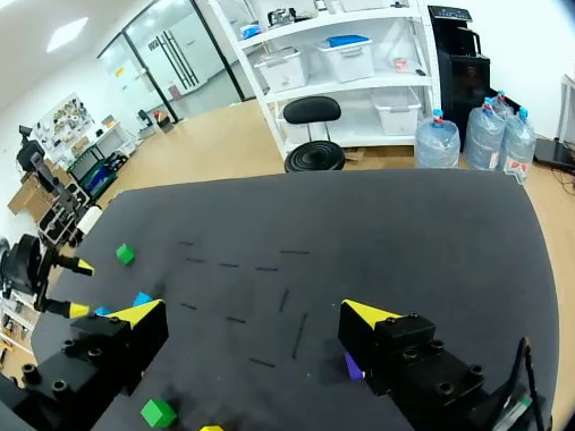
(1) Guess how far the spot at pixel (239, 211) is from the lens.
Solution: 44.5 centimetres.
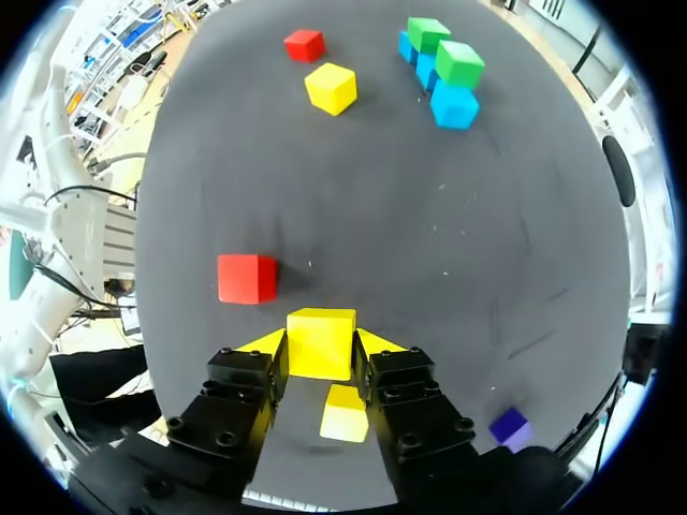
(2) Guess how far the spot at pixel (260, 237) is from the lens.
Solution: 16.6 centimetres.
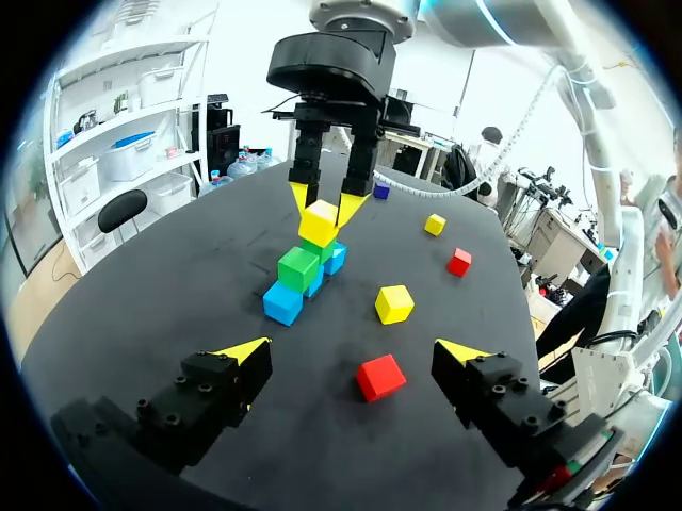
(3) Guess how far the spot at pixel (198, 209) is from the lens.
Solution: 35.3 centimetres.
